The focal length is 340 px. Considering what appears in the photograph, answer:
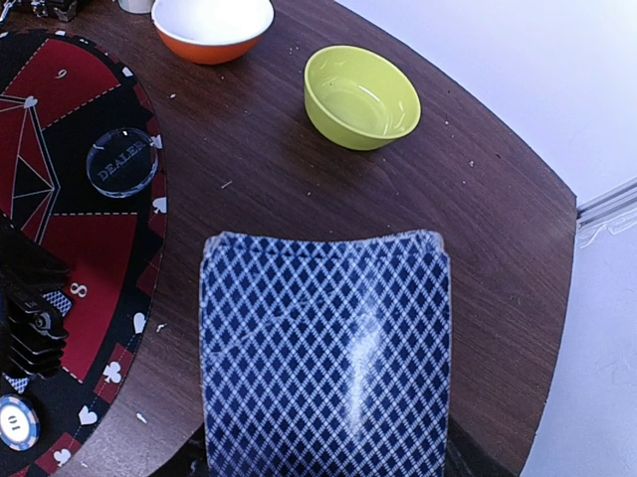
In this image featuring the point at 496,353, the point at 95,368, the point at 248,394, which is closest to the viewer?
the point at 248,394

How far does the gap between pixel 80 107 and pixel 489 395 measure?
1.565 feet

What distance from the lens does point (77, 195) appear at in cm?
21.9

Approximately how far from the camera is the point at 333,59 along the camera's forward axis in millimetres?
297

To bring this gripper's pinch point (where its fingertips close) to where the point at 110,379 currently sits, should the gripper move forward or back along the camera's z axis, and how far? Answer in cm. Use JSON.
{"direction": "forward", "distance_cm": 9.7}

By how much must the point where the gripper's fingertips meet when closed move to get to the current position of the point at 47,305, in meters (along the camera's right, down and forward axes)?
(-0.114, -0.026, 0.012)

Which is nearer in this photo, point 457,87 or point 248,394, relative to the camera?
point 248,394

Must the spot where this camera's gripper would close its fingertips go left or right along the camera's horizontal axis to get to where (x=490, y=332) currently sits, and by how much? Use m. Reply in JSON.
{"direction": "right", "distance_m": 0.167}

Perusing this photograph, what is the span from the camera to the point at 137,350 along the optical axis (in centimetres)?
20.5

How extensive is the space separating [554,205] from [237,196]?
1.422 ft

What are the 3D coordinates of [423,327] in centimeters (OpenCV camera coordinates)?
(2.2, 2.0, 7.0)

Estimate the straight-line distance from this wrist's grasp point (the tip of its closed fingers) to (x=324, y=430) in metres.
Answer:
0.032

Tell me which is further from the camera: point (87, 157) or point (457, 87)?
point (457, 87)

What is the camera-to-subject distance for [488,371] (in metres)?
0.289

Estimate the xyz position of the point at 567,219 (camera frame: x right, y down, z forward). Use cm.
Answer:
(36.8, -2.5, 41.6)

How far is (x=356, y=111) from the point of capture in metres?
0.322

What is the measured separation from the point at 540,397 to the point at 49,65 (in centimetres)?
64.9

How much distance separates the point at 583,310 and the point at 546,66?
347mm

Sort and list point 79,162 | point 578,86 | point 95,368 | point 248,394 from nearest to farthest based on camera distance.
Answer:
1. point 248,394
2. point 95,368
3. point 79,162
4. point 578,86

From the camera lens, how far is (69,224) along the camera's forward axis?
211mm

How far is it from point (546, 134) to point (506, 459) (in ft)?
1.425

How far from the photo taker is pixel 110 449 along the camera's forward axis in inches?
6.81

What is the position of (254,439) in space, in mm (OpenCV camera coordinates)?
(-14, 42, 60)

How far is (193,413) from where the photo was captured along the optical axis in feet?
0.666

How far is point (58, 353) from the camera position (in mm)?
107

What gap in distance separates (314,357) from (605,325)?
0.479 metres

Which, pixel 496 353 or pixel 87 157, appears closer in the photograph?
pixel 87 157
